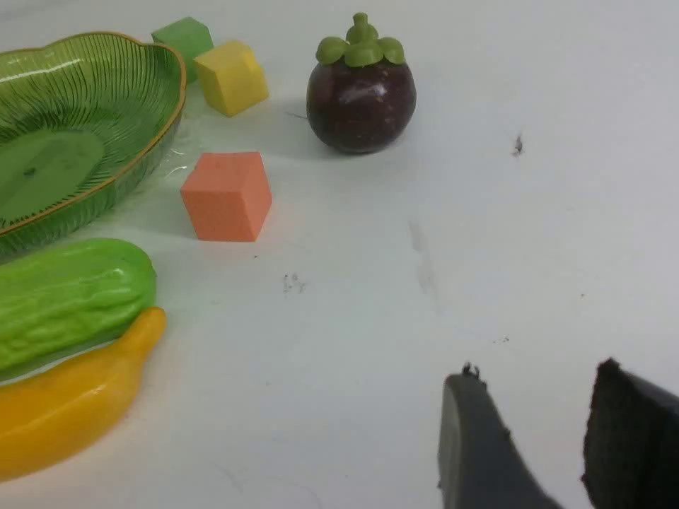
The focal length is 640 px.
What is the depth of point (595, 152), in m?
0.34
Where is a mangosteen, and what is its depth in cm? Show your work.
Location: (361, 99)
Endpoints: (319, 139), (398, 41)
Size in the image = sqrt((398 - 319)^2 + (139 - 41)^2) = 126 px
Real size ≈ 6.9 cm
Distance from the camera = focal length * real size / size in the image = 640 * 6.9 / 126 = 35.0 cm
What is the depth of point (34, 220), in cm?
33.3
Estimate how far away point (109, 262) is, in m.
0.30
